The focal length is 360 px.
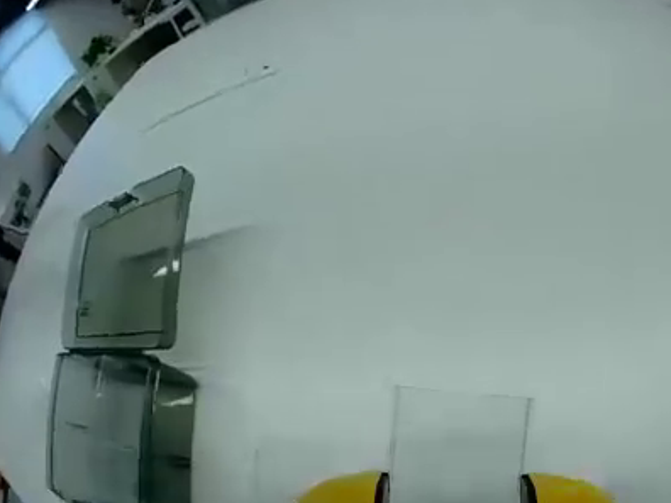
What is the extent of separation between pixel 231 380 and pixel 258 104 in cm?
31.7

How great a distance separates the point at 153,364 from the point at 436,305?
0.563 ft

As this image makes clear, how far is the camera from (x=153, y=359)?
0.190 meters

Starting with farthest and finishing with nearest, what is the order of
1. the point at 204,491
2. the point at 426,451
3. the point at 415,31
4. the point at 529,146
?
the point at 415,31
the point at 529,146
the point at 204,491
the point at 426,451

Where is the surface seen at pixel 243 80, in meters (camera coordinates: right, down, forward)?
(-0.149, -0.249, 0.470)

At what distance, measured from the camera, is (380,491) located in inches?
3.17

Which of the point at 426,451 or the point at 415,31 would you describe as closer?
the point at 426,451

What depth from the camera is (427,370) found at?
173 mm

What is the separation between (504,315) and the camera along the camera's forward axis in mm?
173

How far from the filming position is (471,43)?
349 millimetres

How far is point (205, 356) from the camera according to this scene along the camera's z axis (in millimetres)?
231

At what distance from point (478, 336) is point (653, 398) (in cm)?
10.5

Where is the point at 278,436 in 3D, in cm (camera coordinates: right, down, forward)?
(-3.8, 10.1, 18.3)

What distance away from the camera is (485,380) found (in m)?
0.159

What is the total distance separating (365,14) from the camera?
0.497 metres

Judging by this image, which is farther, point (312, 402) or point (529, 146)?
point (529, 146)

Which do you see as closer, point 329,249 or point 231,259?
point 329,249

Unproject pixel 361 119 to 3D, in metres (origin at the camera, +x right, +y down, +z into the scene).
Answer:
(0.017, -0.120, 0.309)

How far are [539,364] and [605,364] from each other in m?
0.037

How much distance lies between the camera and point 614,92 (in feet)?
0.807

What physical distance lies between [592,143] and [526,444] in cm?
22.9

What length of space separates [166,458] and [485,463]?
0.184 meters

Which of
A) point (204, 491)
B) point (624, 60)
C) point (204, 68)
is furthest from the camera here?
point (204, 68)
